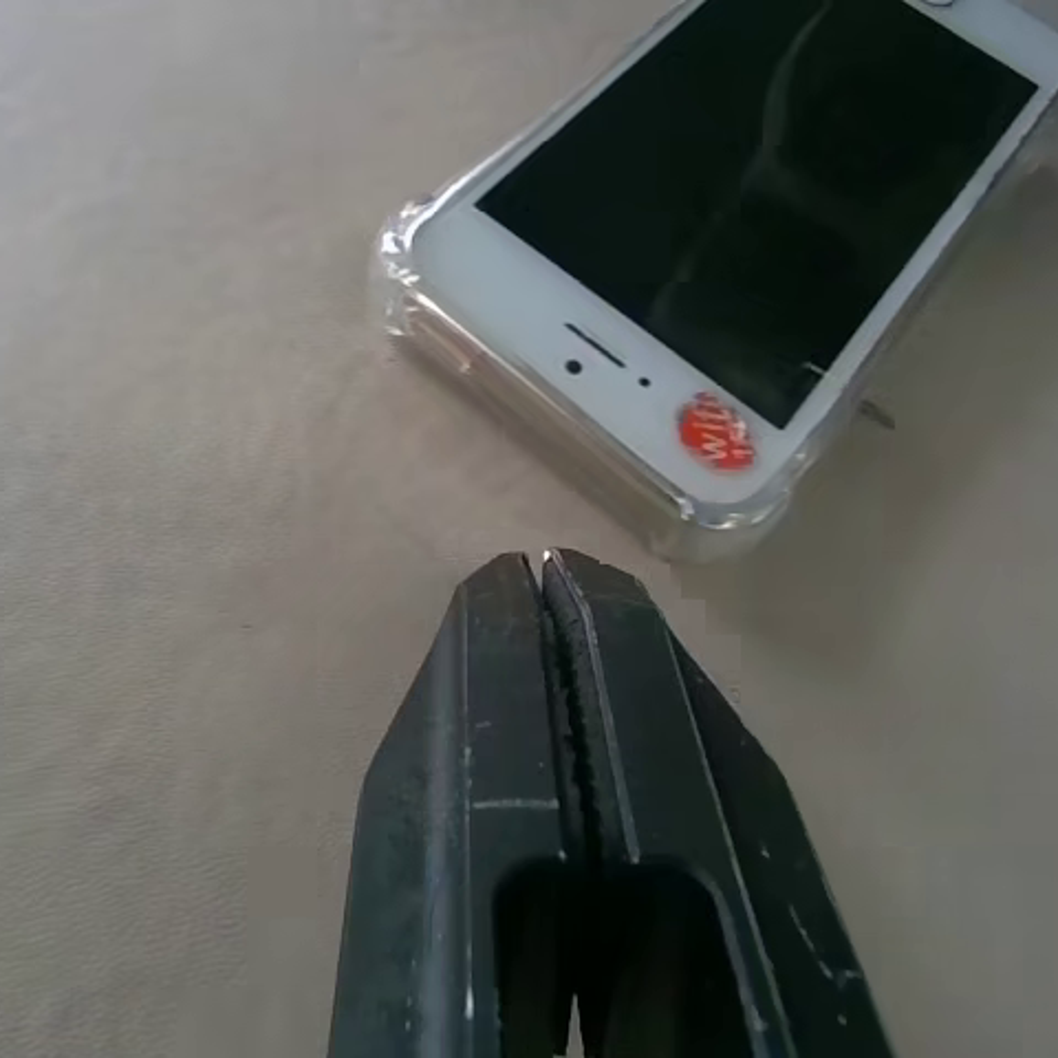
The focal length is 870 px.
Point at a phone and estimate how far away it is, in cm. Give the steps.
Location: (691, 254)
Edges: (613, 70), (907, 302)
Size in pixels = sqrt((907 - 613)**2 + (302 - 70)**2) = 375 px
Real size ~ 5.6 cm
Distance = focal length * real size / size in pixels = 870 * 5.6 / 375 = 13.0 cm
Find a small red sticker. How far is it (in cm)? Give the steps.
Location: (715, 435)
Edges: (688, 406), (748, 466)
Size in pixels = sqrt((748 - 688)**2 + (466 - 406)**2) = 85 px
Real size ~ 1.1 cm
Distance = focal length * real size / size in pixels = 870 * 1.1 / 85 = 11.3 cm
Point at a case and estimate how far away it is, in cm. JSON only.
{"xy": [682, 527], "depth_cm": 10.8}
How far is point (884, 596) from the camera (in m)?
0.12
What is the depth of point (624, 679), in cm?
6.7
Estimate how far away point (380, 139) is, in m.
0.13
